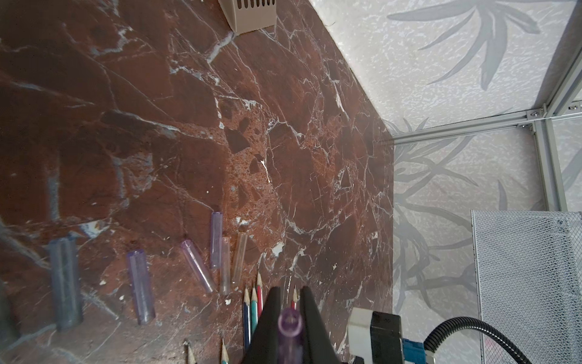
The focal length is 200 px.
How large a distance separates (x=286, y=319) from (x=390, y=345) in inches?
6.22

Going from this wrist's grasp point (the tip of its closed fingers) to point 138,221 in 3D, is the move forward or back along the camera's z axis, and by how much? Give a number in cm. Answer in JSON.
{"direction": "forward", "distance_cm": 4.9}

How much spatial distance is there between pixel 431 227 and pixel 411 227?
5.9 cm

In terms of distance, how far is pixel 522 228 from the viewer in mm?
523

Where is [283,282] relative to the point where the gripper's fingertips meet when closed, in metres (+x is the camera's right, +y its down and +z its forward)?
(-0.007, 0.069, 0.161)

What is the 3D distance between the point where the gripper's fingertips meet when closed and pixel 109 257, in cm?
12.2

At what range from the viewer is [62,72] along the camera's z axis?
11.9cm

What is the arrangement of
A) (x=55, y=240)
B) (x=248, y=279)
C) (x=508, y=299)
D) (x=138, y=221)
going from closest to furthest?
(x=55, y=240), (x=138, y=221), (x=248, y=279), (x=508, y=299)

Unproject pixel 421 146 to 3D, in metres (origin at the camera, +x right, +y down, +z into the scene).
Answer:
(0.487, -0.120, 0.752)

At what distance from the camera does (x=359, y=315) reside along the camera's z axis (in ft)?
0.640

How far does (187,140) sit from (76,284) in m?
0.110

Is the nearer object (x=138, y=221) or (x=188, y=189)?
(x=138, y=221)

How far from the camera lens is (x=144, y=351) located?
143 mm

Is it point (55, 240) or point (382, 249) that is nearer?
point (55, 240)

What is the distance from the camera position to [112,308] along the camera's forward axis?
0.432ft

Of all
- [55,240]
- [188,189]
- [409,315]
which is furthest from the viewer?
[409,315]

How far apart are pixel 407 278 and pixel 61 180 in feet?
2.742

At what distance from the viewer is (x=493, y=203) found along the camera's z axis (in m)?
0.603

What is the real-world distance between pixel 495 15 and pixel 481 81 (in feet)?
0.598

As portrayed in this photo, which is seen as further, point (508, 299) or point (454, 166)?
point (454, 166)

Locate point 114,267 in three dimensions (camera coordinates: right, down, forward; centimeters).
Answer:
(-11.4, 5.3, 13.3)

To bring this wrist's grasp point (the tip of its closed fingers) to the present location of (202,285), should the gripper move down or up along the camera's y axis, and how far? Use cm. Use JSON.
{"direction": "down", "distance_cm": 3.4}

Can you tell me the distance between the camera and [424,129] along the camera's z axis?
2.415 feet

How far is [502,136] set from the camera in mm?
618

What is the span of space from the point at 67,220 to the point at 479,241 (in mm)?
741

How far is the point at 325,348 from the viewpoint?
6.0cm

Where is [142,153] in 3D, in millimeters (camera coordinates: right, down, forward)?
(-107, -19, 148)
